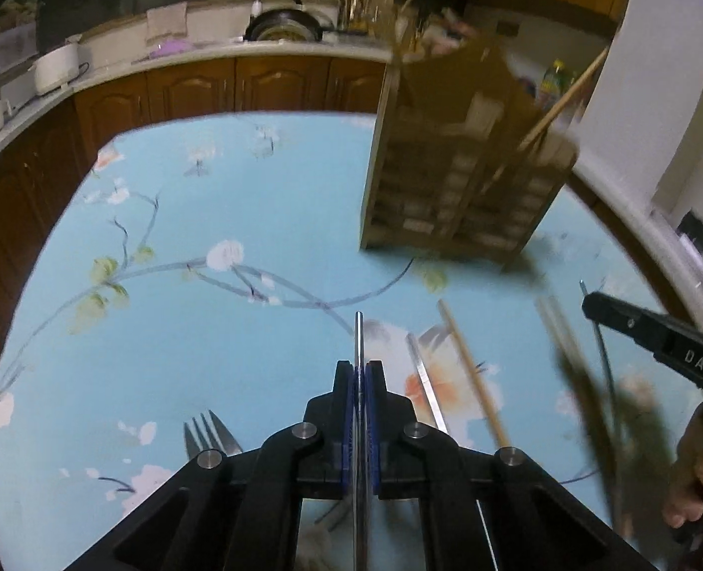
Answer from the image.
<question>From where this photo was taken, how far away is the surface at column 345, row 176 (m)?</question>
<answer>Depth: 0.322 m.</answer>
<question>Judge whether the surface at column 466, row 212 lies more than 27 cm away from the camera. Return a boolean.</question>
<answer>False</answer>
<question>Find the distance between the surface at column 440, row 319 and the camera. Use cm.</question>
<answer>The depth is 21.5 cm.</answer>
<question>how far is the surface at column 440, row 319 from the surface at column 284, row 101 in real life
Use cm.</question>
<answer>They're about 113.1 cm apart.</answer>
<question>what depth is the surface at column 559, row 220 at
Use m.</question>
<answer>0.357 m, roughly.</answer>
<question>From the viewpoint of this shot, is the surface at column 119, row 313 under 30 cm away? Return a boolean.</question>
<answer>True</answer>
